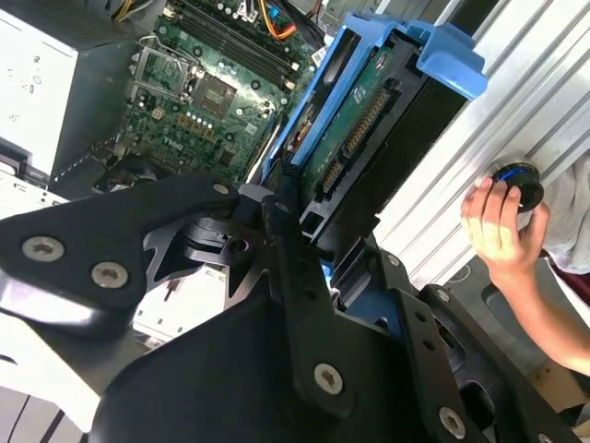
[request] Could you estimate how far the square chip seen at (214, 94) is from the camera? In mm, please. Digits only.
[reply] 441
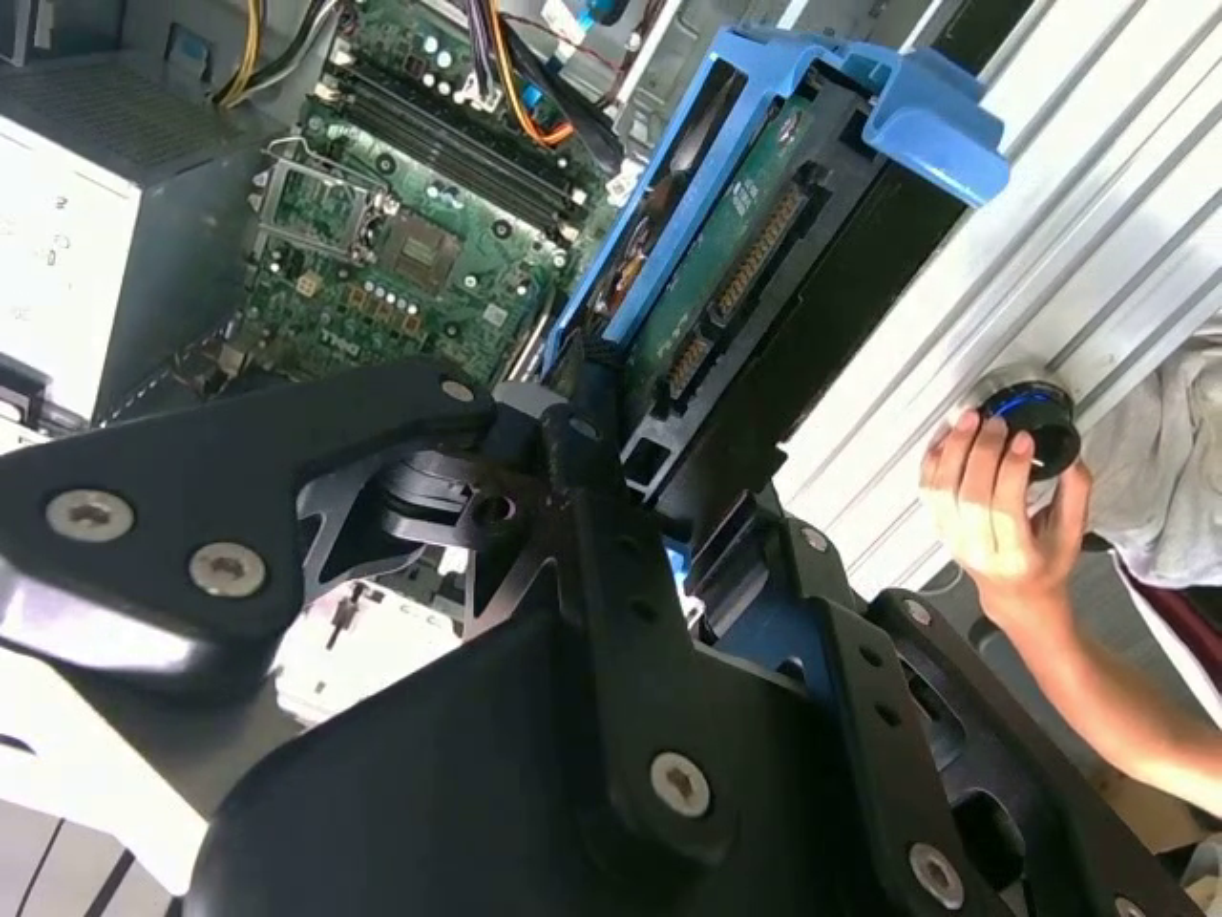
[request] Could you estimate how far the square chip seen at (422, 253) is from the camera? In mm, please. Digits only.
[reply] 459
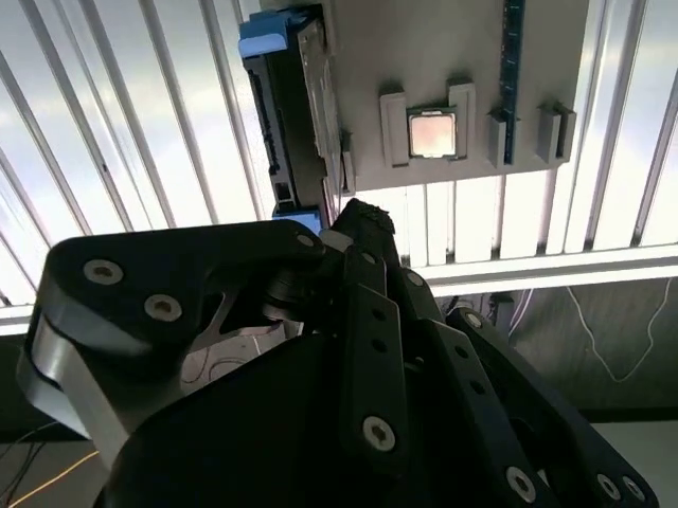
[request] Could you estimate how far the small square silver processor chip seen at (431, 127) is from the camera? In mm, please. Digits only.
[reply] 299
